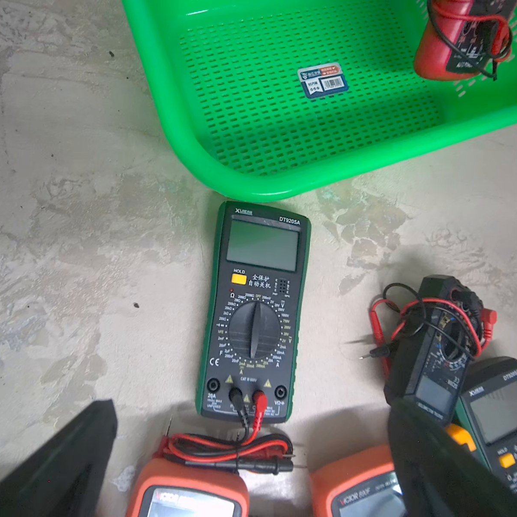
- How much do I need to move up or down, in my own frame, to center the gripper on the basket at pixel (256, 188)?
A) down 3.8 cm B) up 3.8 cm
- B)
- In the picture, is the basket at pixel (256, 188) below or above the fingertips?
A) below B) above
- B)
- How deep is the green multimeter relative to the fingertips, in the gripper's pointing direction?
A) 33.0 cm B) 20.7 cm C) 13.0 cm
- C)
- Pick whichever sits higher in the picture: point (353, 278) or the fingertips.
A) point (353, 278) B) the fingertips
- A)
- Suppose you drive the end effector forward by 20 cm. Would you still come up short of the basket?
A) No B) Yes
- A)
